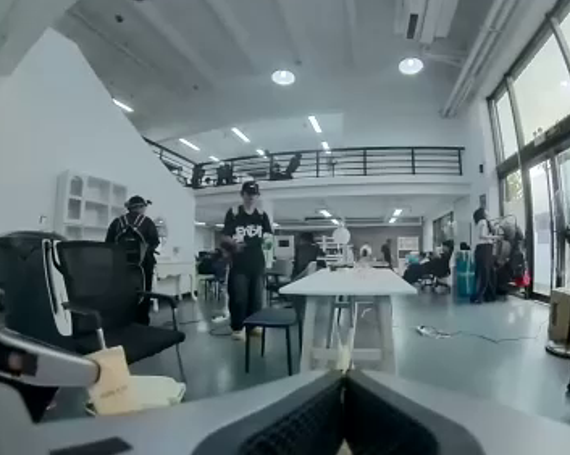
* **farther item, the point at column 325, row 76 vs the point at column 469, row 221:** point at column 325, row 76
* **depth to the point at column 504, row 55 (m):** 2.7
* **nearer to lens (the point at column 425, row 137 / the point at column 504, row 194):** point at column 504, row 194
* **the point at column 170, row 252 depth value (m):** 4.4
